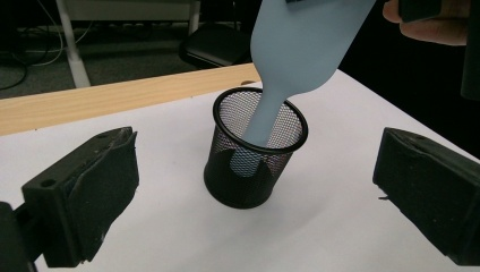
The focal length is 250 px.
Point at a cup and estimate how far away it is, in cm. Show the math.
Pixel: (242, 190)
Edge pixels: (214, 131), (284, 166)
Size in pixels = sqrt((284 - 214)^2 + (166 - 131)^2) = 78 px
Real size ≈ 7.2 cm
Depth = focal length * real size / size in pixels = 250 * 7.2 / 78 = 23.1 cm
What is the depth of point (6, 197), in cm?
22.0
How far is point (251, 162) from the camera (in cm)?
21.2
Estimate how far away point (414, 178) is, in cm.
7.2
